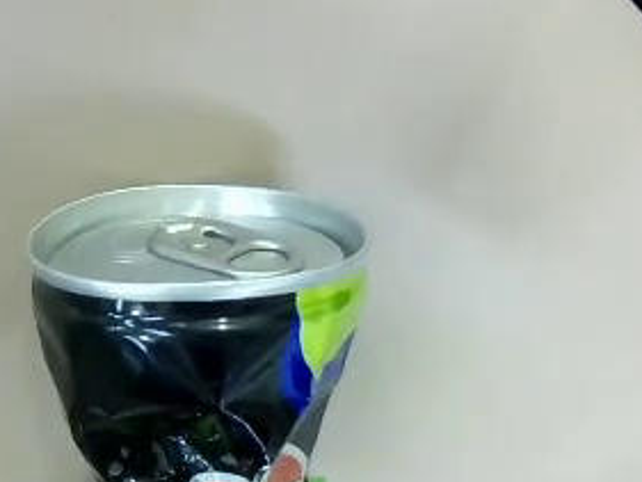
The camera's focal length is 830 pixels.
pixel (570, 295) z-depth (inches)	7.2
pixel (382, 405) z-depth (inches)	6.9
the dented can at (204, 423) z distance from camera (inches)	4.5
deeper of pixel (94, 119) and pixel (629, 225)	pixel (629, 225)
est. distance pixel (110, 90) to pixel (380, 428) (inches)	3.6
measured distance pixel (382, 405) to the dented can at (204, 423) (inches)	2.7
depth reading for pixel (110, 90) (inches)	5.3
